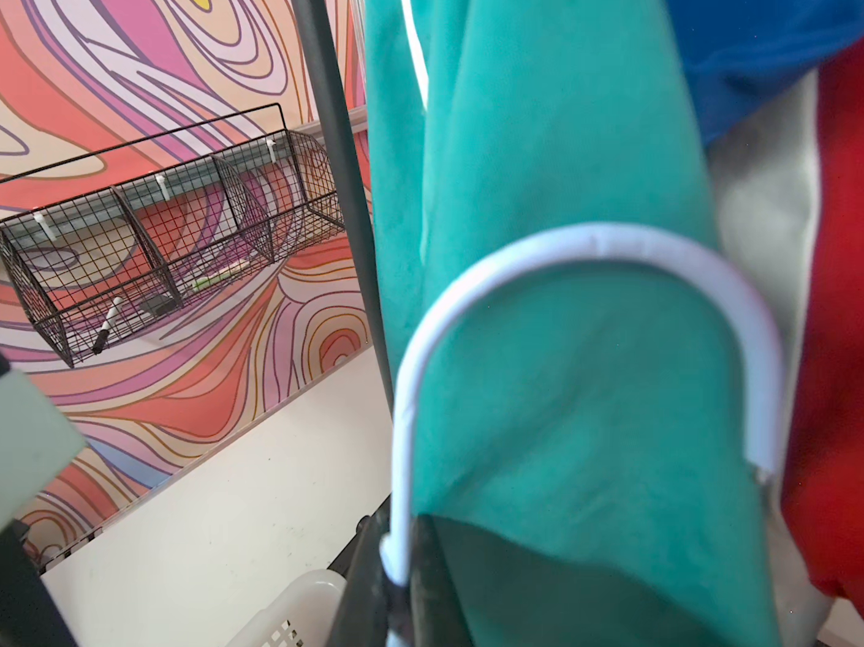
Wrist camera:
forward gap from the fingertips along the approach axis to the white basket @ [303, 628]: 15.9 cm.
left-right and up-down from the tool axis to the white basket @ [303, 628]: Left by 9.7 cm and down by 34.4 cm.
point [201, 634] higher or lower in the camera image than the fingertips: Lower.
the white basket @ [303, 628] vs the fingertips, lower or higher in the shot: Lower.
